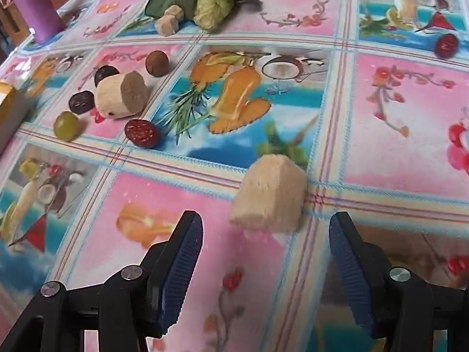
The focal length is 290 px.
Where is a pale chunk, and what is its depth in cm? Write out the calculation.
Position in the image: (270, 200)
Endpoints: (262, 231), (279, 154)
Size in the image = sqrt((279 - 262)^2 + (231 - 154)^2) = 79 px
Actual size ≈ 3.8 cm
Depth = focal length * actual size / size in the image = 290 * 3.8 / 79 = 13.9 cm
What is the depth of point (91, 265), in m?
0.143
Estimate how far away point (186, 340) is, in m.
0.115
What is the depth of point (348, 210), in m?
0.147
